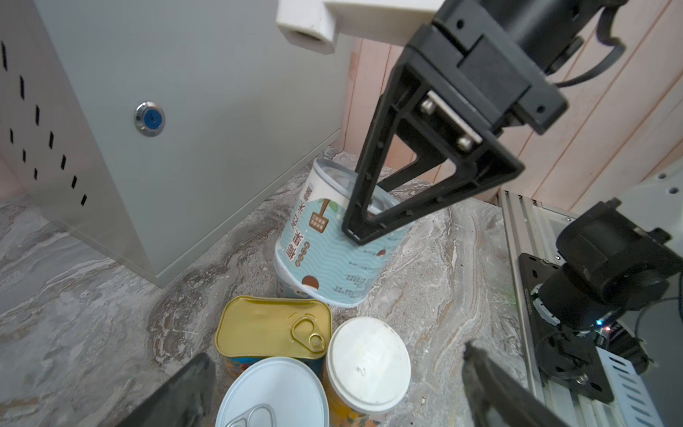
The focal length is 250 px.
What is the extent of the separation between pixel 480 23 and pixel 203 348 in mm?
313

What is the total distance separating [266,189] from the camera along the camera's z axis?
428mm

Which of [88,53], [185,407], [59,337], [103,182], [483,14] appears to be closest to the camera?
[185,407]

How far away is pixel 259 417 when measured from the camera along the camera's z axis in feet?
0.56

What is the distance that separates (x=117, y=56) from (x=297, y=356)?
0.832ft

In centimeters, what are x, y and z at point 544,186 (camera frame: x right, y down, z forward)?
(45.2, -5.6, 57.6)

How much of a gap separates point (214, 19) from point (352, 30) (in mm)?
172

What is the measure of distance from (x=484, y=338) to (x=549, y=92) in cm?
29.7

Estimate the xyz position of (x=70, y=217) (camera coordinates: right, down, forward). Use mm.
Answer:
(-322, 5, 294)

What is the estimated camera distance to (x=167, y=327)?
10.22 inches

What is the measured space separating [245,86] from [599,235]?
42.4 centimetres

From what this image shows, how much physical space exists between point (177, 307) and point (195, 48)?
9.79 inches

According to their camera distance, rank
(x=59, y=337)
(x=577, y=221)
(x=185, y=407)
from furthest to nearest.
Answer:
(x=577, y=221), (x=59, y=337), (x=185, y=407)

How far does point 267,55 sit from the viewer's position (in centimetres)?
32.7

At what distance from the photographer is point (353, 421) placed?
19.3 centimetres

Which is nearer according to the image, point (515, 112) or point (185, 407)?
point (185, 407)

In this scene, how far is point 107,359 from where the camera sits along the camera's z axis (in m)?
0.23

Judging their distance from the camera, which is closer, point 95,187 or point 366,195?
point 366,195

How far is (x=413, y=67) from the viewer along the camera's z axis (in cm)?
9.7

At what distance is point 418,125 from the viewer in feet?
0.36

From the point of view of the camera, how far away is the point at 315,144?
22.16 inches

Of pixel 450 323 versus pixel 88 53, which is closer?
pixel 88 53

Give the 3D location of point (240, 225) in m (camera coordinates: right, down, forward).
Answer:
(-0.155, 0.017, 0.384)
